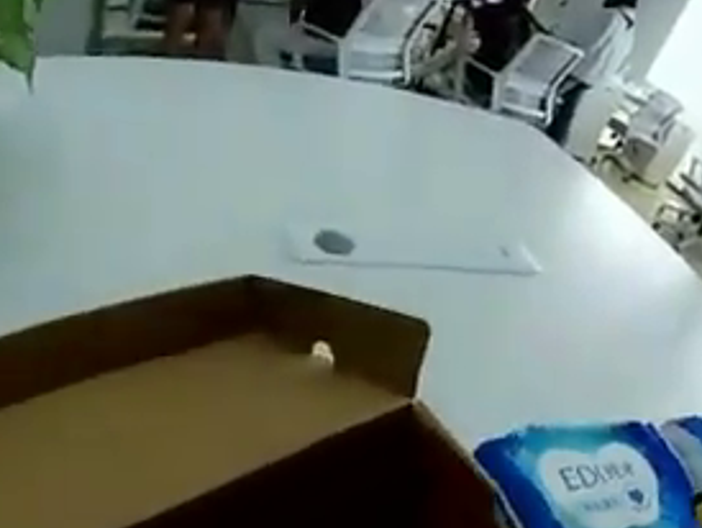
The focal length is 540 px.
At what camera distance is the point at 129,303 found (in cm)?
30.4

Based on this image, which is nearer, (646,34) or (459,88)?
(459,88)

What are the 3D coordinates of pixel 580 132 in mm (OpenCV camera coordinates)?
(1703, -1090, 3831)

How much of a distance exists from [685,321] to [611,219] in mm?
268

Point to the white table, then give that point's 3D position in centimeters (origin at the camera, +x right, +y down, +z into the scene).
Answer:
[137,193], at (-21.1, -7.8, 50.7)

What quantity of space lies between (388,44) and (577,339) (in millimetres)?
2341

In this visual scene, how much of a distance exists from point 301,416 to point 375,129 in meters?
0.654

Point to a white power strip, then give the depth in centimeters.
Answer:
(406, 255), 54.2 centimeters

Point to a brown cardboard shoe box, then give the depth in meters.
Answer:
(85, 526), 0.165 meters

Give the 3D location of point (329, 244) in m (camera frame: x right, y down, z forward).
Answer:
(-0.021, -0.019, 0.518)

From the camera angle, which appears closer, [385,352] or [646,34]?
[385,352]

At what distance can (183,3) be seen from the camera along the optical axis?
2.411 metres

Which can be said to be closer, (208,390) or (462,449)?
(462,449)

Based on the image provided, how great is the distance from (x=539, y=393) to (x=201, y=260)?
1.006 ft

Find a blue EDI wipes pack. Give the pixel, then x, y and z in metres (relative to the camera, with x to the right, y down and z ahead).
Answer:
(618,498), at (0.181, 0.152, 0.307)

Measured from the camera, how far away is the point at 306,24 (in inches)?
101.00

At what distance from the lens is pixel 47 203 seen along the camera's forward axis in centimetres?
45.9

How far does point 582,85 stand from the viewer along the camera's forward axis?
10.933 feet

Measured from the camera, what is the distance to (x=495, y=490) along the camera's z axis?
22.0cm

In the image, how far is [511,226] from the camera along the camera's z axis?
2.246 ft

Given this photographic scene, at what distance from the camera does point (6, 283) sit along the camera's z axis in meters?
0.364
